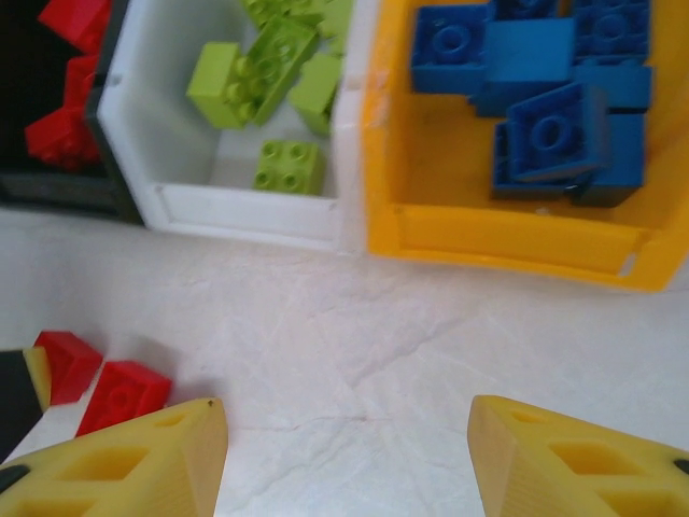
**Question:** Find the depth of the surface at 433,433. (Unit: inches) Digits only.
**Answer:** 7.9

**Question:** Which sits in front relative to the camera, the orange-yellow bin @ 506,238 or the white bin @ 248,205?
**Answer:** orange-yellow bin

**Question:** Estimate how far the surface at 579,214 lies from the orange-yellow bin @ 506,238 in the physical scene. (Unit: inches) Digits only.
**Answer:** 2.2

**Question:** Tell me how far into the scene the surface at 512,36 sits, measured from the camera. (Unit: inches) Digits only.
**Answer:** 7.4

**Question:** Give me the range from the camera to the surface at 573,386. (Unit: inches) Digits only.
**Answer:** 7.5

